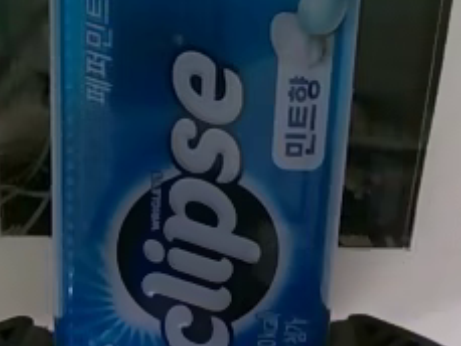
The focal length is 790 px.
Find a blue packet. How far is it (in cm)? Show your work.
Location: (204, 31)
Opposite edges: (55, 196), (339, 196)
Span in pixels = 339 − 55 = 284 px
Physical span ≈ 3.7 cm
Distance = focal length × physical span / span in pixels = 790 × 3.7 / 284 = 10.3 cm
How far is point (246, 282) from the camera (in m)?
0.106
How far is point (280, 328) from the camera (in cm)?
10.8
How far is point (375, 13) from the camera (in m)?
0.122
